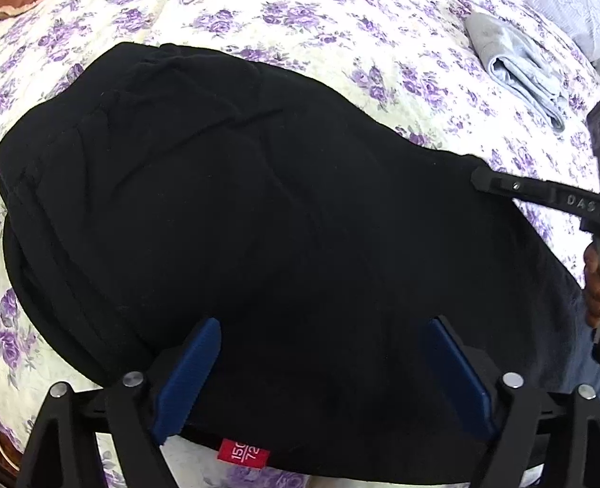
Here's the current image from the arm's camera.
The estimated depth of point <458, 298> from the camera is 15.8 cm.
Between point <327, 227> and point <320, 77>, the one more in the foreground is point <327, 227>.
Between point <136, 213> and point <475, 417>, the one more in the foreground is point <475, 417>.
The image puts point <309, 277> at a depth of 13.4 cm.
